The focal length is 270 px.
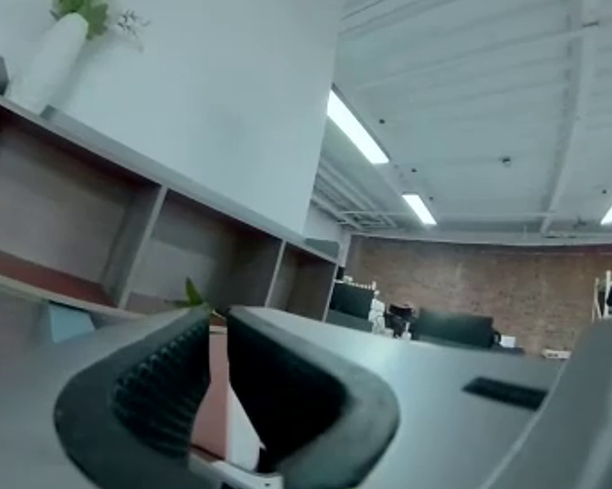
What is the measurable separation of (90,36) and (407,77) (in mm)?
2301

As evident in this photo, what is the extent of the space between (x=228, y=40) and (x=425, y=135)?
8.661 feet

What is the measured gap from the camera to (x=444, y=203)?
4.230 metres

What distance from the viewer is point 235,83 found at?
1.972 feet

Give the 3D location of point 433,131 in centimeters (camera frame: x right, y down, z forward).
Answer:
(133.6, -104.2, 260.2)

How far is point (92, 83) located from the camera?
328 mm

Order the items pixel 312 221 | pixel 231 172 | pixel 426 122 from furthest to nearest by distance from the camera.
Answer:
1. pixel 312 221
2. pixel 426 122
3. pixel 231 172

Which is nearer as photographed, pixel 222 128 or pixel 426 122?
pixel 222 128

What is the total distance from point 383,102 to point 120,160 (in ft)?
8.342

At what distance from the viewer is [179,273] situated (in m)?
0.546

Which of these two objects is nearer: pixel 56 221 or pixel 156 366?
pixel 156 366

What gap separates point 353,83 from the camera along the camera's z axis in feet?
7.002

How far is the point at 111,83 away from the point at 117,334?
53.2 centimetres

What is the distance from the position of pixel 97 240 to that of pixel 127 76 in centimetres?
34.2

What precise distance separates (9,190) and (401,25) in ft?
7.154

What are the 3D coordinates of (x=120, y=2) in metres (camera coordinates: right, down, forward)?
(-0.357, -0.504, 0.322)

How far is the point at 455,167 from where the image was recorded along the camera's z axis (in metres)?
3.180

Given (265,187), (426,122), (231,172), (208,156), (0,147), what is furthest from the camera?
(426,122)

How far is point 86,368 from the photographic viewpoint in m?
0.057

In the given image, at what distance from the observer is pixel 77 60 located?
11.56 inches

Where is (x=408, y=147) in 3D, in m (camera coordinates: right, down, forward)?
(1.196, -1.016, 2.984)

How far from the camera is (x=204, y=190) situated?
1.860 ft

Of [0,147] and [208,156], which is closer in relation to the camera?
[0,147]
